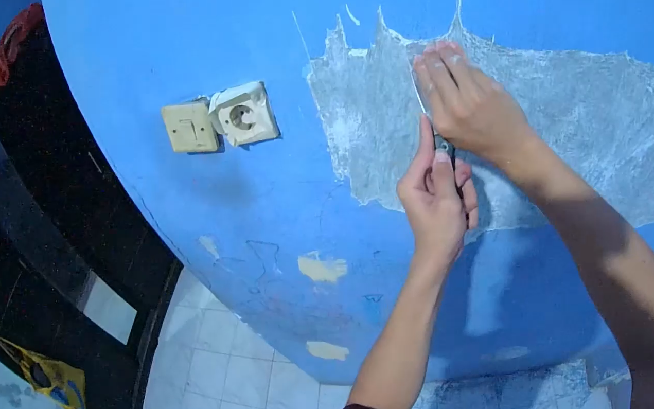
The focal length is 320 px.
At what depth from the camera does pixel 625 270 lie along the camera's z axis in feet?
0.530

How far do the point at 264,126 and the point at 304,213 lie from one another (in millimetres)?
181

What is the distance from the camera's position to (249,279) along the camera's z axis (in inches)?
28.41

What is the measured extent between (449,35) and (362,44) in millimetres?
98

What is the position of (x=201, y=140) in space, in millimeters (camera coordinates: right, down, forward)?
(-185, -89, 430)

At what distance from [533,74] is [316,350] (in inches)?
39.85

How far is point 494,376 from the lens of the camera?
1.210 m

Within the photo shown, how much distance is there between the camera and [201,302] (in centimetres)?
199.2

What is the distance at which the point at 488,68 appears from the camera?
30.8 centimetres

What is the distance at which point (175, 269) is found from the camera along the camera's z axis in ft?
7.122

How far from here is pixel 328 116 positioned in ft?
1.290

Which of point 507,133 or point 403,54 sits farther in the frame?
point 403,54

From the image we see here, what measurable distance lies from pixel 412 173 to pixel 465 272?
392mm

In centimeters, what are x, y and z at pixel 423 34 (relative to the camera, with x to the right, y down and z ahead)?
(9.7, -18.6, 29.8)

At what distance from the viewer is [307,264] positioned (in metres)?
0.642

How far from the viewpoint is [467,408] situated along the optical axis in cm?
116.7

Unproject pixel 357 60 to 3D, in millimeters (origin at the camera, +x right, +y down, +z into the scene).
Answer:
(30, -164, 334)

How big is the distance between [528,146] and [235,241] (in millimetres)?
548

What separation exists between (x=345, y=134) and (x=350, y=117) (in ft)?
0.089
